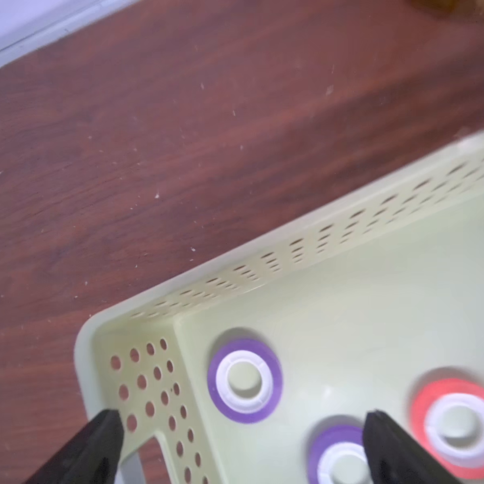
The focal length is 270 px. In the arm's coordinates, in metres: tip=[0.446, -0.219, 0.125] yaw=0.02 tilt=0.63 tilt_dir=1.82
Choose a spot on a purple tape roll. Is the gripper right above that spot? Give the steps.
Purple tape roll: pixel (242, 350)
Going straight down, the gripper lands at: (267, 360)
Gap right in the image ≈ -0.018 m
Gap up in the image ≈ 0.005 m
Image right, in the arm's axes = (cos(yaw), sin(yaw)) = (cos(0.02), sin(0.02)) = (1.000, 0.020)
Image up, in the arm's axes = (-sin(yaw), cos(yaw)) = (-0.020, 1.000)
Move = gap right · image right + gap up · image up = -0.018 · (1.000, 0.020) + 0.005 · (-0.020, 1.000) = (-0.018, 0.005) m
New position = tip + move = (0.446, -0.219) + (-0.018, 0.005) = (0.428, -0.214) m
Length of the move = √((-0.018)² + 0.005²) = 0.019 m
Lined up (within 0.02 m)? 0.019 < 0.02, so yes
